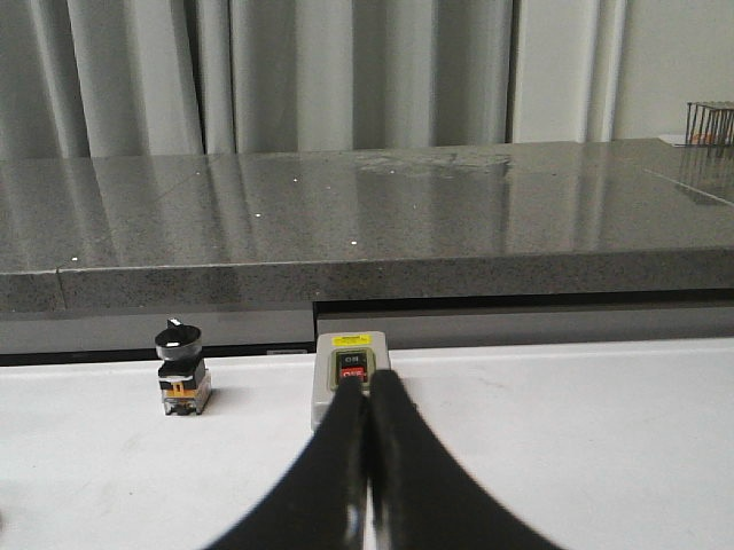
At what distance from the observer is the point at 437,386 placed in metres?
0.488

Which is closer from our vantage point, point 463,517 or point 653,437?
point 463,517

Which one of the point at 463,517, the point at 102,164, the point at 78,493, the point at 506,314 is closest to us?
the point at 463,517

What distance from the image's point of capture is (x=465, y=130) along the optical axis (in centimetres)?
113.6

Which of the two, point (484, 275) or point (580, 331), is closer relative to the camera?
point (484, 275)

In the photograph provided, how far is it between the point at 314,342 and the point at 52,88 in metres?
0.818

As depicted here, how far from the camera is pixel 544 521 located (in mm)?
347

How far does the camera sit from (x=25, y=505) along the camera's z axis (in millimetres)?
370

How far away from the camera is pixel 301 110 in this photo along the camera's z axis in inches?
43.95

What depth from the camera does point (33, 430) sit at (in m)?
0.446

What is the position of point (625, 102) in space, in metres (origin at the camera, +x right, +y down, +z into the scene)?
(0.501, -0.305, 1.090)

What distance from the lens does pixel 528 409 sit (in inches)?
17.87

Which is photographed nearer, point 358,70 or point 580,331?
point 580,331

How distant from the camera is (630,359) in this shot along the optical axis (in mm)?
526

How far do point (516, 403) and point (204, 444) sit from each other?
24.7 centimetres

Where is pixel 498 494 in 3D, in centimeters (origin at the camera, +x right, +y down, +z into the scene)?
(8.8, 15.1, 36.9)

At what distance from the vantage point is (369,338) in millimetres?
465

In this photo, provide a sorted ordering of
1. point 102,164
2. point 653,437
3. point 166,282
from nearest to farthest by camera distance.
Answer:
point 653,437 → point 166,282 → point 102,164

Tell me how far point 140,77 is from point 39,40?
0.590ft

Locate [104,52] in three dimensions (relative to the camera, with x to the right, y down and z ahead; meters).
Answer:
(-0.469, -0.381, 1.035)

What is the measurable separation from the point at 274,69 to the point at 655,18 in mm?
703

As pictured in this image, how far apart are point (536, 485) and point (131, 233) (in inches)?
18.50

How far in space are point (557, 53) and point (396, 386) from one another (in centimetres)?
110.2
